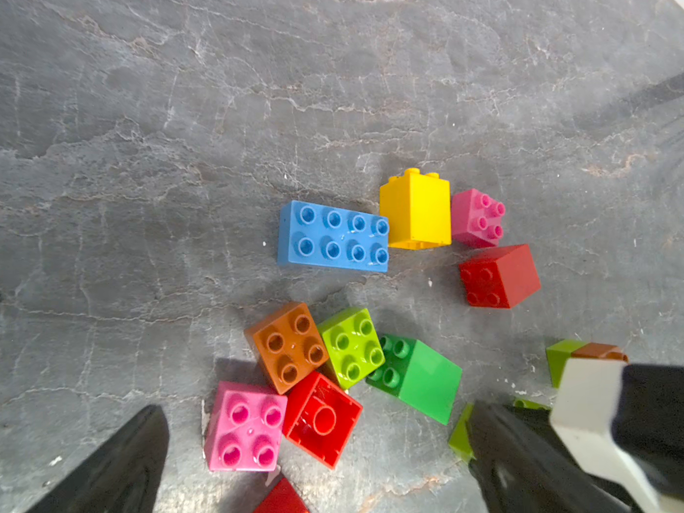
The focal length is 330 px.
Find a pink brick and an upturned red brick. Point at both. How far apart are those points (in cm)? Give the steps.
Pink brick: at (245, 427), depth: about 15.2 cm
Upturned red brick: at (321, 419), depth: about 17.0 cm
Offset in the image plane: about 3.6 cm
Depth offset = 17.0 - 15.2 = 1.8 cm
Straight-line distance = sqrt(offset in the image plane^2 + depth offset^2) = sqrt(3.6^2 + 1.8^2) = 4.0 cm
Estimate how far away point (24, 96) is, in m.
0.148
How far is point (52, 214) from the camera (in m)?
0.147
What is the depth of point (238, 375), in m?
0.173
